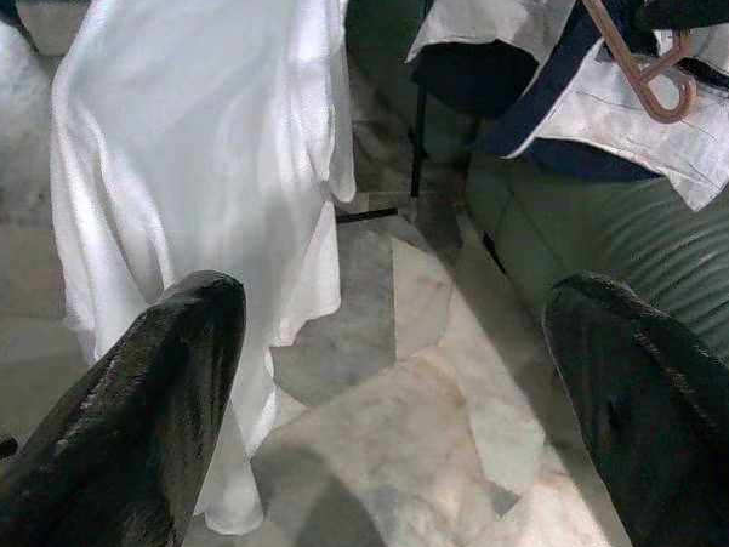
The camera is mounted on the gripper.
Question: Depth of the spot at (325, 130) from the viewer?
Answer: 53.7 cm

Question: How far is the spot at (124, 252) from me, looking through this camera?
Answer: 25.3 cm

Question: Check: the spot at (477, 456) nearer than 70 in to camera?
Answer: yes

